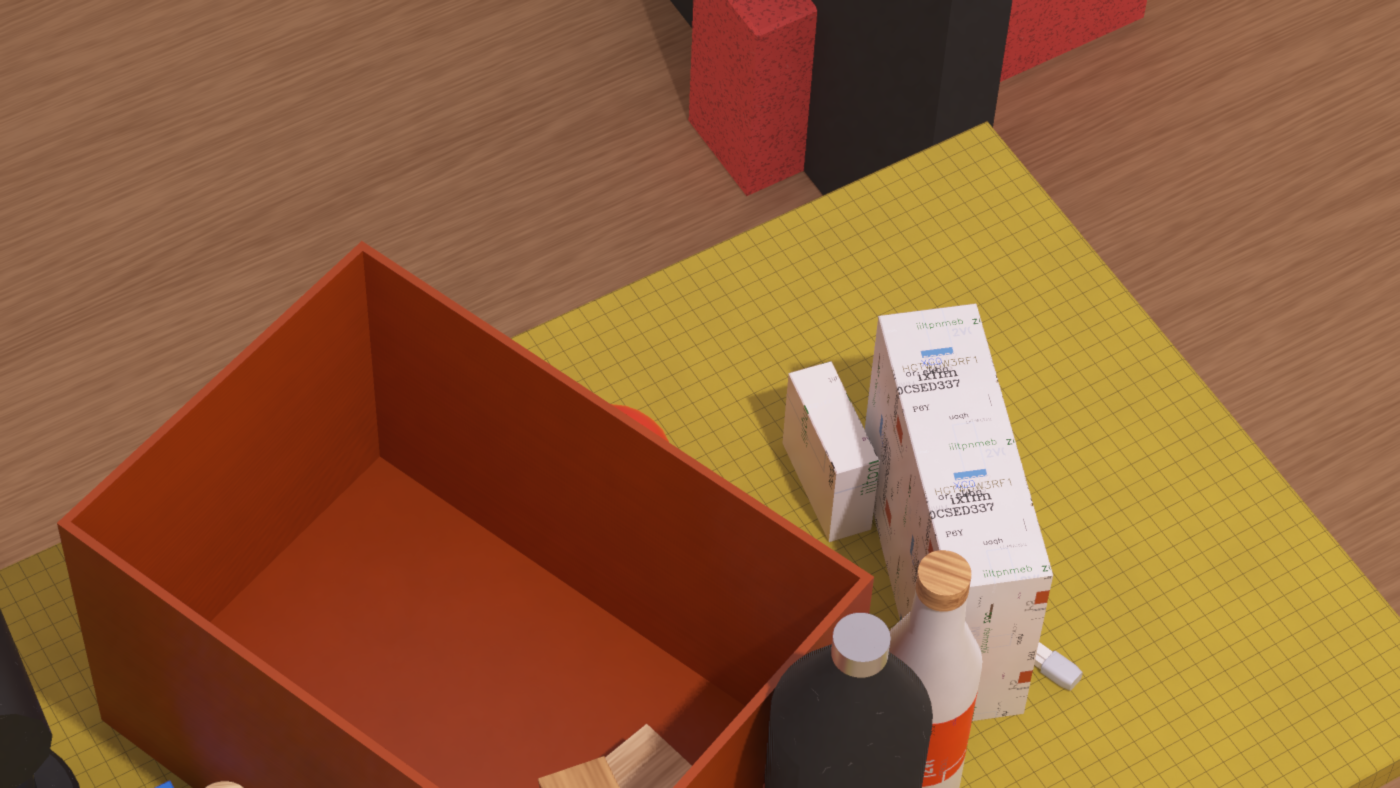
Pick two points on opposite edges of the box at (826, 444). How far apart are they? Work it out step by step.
Real size ≈ 11.3 cm
Endpoints: (793, 372), (867, 530)
Size in the image = sqrt((867 - 793)^2 + (530 - 372)^2) = 174 px
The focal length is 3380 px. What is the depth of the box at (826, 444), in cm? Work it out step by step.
Distance from the camera = focal length * real size / size in the image = 3380 * 11.3 / 174 = 219.5 cm
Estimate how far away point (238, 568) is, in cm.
211.3
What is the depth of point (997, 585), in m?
1.97
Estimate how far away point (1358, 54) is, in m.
3.66
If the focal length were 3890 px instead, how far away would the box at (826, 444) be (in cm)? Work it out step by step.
Distance from the camera = focal length * real size / size in the image = 3890 * 11.3 / 174 = 252.6 cm
